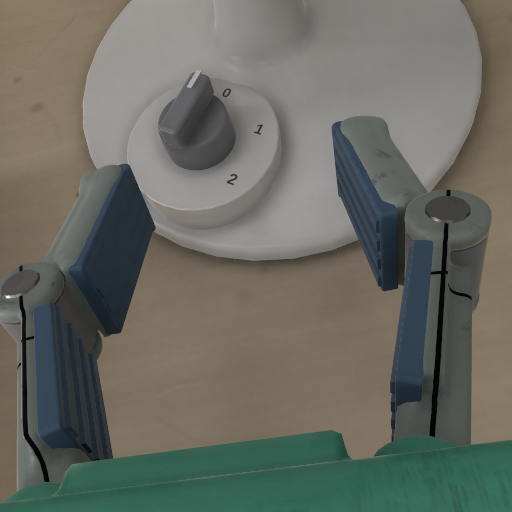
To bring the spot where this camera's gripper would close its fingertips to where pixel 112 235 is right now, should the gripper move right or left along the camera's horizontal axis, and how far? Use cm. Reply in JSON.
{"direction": "left", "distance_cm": 2.9}

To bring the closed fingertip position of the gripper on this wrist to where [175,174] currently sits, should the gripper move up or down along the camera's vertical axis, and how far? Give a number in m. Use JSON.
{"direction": "up", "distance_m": 0.020}

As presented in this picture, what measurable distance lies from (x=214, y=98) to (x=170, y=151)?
0.029 meters

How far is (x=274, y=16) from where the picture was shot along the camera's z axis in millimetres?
202

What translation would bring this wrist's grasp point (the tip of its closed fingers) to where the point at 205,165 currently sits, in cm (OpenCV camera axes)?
(-1.7, -2.3, 7.7)

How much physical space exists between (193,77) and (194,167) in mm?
36

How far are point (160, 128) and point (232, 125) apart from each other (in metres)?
0.033

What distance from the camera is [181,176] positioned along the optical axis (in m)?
0.207

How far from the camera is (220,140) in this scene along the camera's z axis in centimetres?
19.7

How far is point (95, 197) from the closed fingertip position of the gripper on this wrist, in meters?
0.036

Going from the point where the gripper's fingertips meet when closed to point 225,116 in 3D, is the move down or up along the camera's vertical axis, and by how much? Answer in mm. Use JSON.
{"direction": "up", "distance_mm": 42}

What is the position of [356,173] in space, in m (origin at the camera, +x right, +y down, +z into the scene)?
(0.022, -0.018, 0.106)

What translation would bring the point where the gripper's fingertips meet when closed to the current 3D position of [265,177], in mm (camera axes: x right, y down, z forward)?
(9, -18, 77)

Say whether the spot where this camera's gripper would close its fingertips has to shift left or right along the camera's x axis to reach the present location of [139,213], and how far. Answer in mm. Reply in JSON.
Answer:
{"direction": "left", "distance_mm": 27}

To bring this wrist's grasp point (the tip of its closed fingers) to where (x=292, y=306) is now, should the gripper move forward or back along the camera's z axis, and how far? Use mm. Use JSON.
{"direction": "forward", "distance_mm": 90}

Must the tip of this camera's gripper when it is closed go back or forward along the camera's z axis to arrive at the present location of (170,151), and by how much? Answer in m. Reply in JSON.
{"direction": "forward", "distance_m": 0.074}

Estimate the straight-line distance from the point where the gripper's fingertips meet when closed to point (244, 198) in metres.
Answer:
0.077

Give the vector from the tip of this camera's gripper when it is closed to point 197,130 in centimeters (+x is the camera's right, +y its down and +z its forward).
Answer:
(-1.9, -3.6, 7.0)

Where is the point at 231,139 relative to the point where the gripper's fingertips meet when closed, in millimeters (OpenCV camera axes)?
(-6, -34, 78)

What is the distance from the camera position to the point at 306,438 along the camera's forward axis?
0.168 ft
